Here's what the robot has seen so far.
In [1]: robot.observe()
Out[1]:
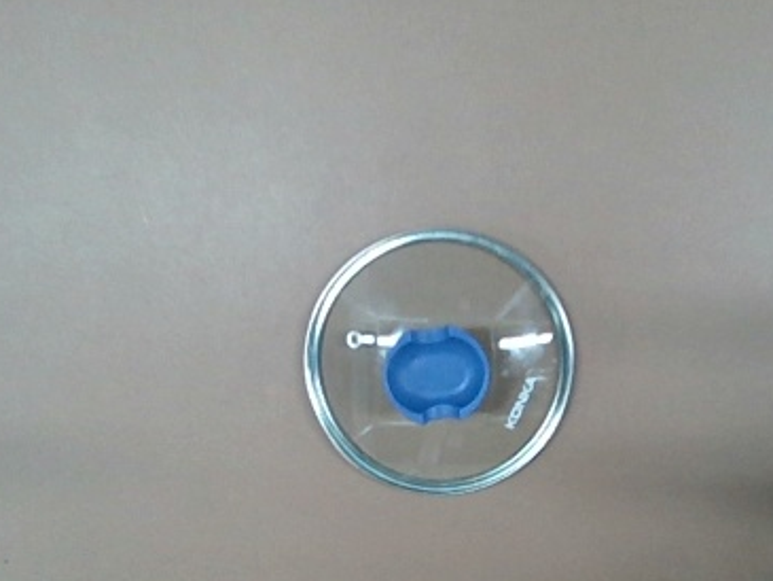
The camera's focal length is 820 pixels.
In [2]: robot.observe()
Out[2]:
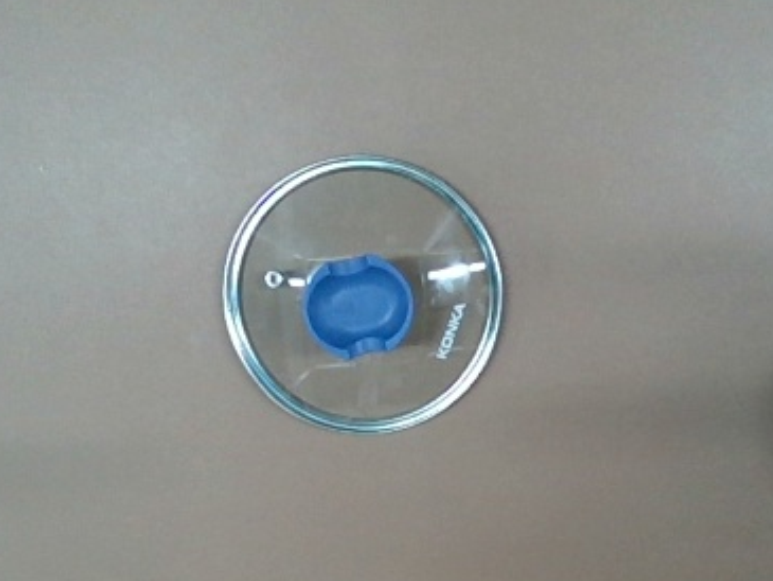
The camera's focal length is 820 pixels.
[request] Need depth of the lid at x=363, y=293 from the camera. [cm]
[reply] 46.1 centimetres
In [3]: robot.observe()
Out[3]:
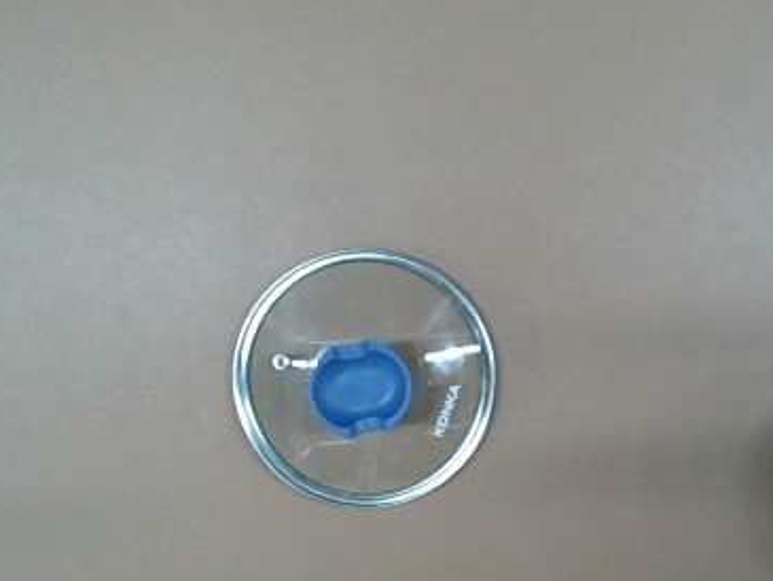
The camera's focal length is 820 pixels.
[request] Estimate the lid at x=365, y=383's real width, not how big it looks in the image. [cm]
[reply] 17.4 centimetres
